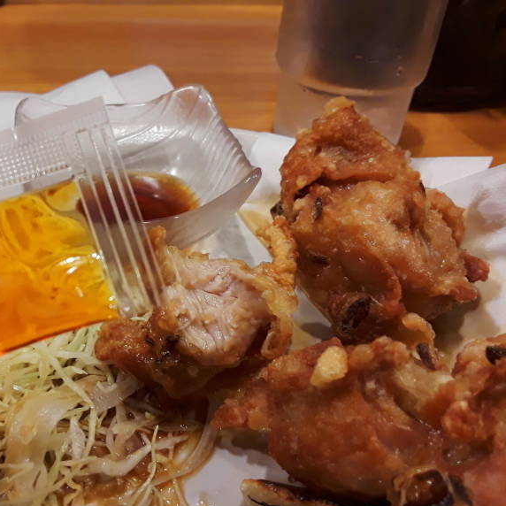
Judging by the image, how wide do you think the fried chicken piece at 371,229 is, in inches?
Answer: 2.0
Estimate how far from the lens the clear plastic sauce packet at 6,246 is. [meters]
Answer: 0.163
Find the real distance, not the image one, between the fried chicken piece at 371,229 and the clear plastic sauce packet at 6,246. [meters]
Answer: 0.080
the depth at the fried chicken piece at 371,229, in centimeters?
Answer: 17.8
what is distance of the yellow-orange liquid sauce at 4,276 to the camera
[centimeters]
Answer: 16.0
